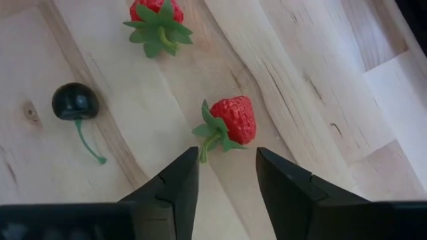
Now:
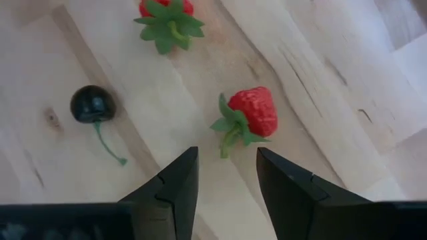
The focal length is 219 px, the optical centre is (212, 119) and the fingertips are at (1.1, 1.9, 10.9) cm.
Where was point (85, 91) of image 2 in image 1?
[69, 88]
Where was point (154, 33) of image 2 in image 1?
[143, 37]
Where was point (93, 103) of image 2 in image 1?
[76, 100]
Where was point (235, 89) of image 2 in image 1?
[217, 97]
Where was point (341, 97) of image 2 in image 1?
[316, 110]
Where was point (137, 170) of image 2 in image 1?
[117, 170]
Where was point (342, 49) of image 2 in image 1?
[320, 66]
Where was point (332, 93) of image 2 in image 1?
[308, 107]
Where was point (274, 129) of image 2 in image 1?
[252, 138]
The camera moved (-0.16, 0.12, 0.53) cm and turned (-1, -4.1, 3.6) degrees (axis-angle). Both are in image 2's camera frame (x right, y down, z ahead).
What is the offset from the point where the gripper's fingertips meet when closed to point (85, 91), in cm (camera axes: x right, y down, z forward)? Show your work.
In image 1: (69, 88)
Lens distortion: small
Without the rotation = (69, 88) rotated by (1, 4.1, -3.6) degrees = (88, 94)
Shift in x = 88 - 85 = 3 px, too small to triangulate
Depth ≈ 13.3 cm
Right of the camera = (x - centre x) × depth / focal length = (85 - 212) × 13.3 / 219 = -7.7 cm
Down from the camera = (y - centre y) × depth / focal length = (91 - 119) × 13.3 / 219 = -1.7 cm
From the fingertips = (right, down, depth) - fingertips = (-7.7, -1.7, 13.3) - (1.1, 1.9, 10.9) = (-8.8, -3.6, 2.4) cm
Between the fingers? no
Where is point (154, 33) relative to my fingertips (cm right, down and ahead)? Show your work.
In image 1: (143, 37)
Lens distortion: small
Without the rotation = (143, 37) rotated by (1, 4.1, -3.6) degrees = (154, 38)
Shift in y = 38 - 33 = 5 px, too small to triangulate
Depth ≈ 13.7 cm
Right of the camera = (x - centre x) × depth / focal length = (154 - 212) × 13.7 / 219 = -3.6 cm
Down from the camera = (y - centre y) × depth / focal length = (33 - 119) × 13.7 / 219 = -5.4 cm
From the fingertips = (right, down, depth) - fingertips = (-3.6, -5.4, 13.7) - (1.1, 1.9, 10.9) = (-4.7, -7.3, 2.8) cm
Between the fingers? no
